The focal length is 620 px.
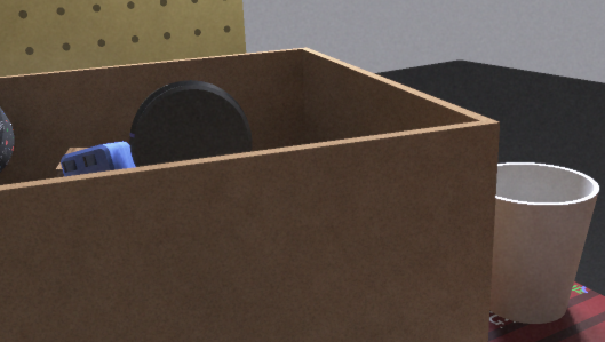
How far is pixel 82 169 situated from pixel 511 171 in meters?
0.31

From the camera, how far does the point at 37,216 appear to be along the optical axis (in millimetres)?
247

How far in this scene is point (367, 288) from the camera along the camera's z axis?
30.6 cm

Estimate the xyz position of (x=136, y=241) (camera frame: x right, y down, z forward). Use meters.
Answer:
(-0.071, 0.030, 0.263)

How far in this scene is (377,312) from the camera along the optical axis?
0.31 meters

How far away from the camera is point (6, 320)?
0.839 ft

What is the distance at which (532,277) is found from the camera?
0.42 metres

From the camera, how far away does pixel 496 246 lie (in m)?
0.43

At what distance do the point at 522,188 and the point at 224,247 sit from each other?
284mm

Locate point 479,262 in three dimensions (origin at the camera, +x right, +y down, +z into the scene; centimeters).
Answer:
(9.0, 4.7, 32.2)

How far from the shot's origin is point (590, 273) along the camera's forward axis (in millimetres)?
2237

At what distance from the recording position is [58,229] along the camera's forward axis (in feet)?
0.82

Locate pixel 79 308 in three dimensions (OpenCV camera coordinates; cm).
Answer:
(-9.6, 5.9, 26.4)

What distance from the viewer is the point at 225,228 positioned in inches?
10.76

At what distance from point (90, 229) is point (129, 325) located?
49 millimetres
